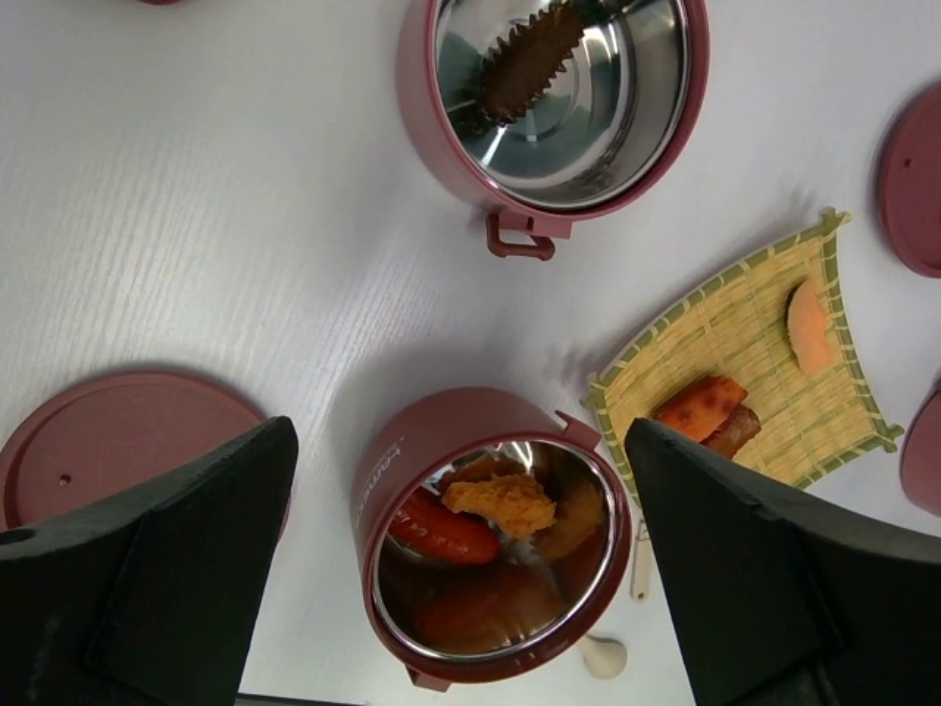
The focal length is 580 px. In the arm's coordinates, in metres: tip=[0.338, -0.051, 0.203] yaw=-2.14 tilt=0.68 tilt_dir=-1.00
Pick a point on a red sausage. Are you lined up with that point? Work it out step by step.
Red sausage: pixel (438, 533)
Going straight down, the gripper lands at: (361, 308)
Gap right in the image ≈ 0.038 m
Gap up in the image ≈ -0.135 m
Image right, in the arm's axes = (cos(yaw), sin(yaw)) = (cos(-2.14), sin(-2.14)) = (-0.539, -0.842)
Image up, in the arm's axes = (-sin(yaw), cos(yaw)) = (0.842, -0.539)
Move = gap right · image right + gap up · image up = 0.038 · (-0.539, -0.842) + (-0.135) · (0.842, -0.539) = (-0.134, 0.041) m
New position = tip + move = (0.338, -0.051) + (-0.134, 0.041) = (0.204, -0.010) m
Distance to move = √((-0.134)² + 0.041²) = 0.140 m
Lined up (within 0.02 m)? 0.140 ≥ 0.02, so no
